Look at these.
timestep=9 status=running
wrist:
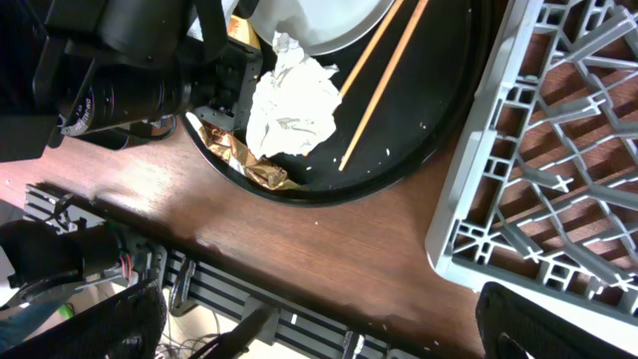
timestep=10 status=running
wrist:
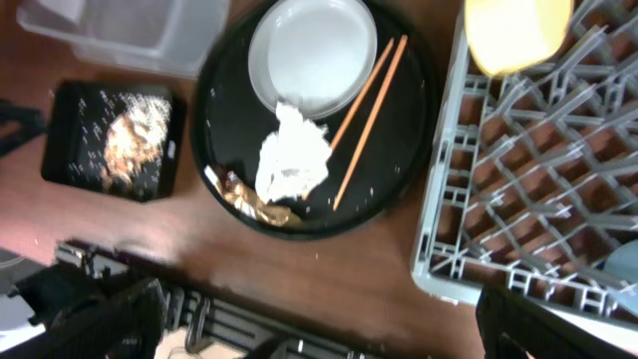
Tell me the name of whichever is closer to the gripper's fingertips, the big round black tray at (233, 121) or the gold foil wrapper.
the gold foil wrapper

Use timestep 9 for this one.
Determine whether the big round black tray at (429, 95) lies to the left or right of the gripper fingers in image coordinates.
right

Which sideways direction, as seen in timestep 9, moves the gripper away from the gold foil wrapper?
right

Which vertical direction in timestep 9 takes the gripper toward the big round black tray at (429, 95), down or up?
up

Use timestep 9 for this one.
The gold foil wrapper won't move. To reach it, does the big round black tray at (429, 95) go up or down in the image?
down

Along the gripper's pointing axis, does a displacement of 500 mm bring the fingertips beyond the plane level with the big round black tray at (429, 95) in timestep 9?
yes

